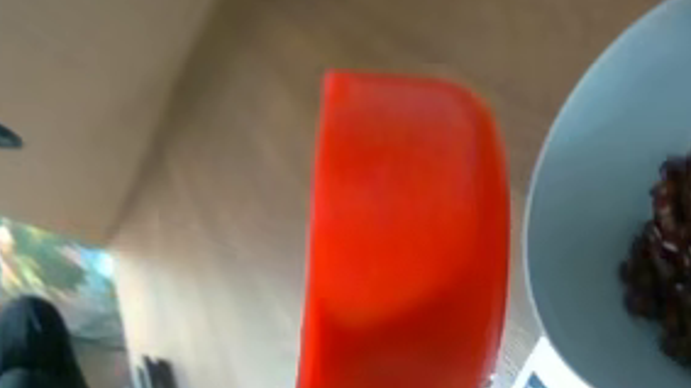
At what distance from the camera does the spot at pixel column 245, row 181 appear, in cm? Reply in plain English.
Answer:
Roughly 69.5 cm from the viewpoint.
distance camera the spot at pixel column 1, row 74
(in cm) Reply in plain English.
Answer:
The depth is 90.9 cm.
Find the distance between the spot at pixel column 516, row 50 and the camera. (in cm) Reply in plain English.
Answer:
I'd say 42.8 cm.
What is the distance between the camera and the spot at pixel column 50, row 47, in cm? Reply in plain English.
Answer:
Maybe 91.4 cm.
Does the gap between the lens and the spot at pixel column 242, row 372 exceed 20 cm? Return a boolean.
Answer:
true
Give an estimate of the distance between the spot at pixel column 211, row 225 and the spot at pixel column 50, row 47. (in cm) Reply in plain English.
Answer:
About 35.1 cm apart.
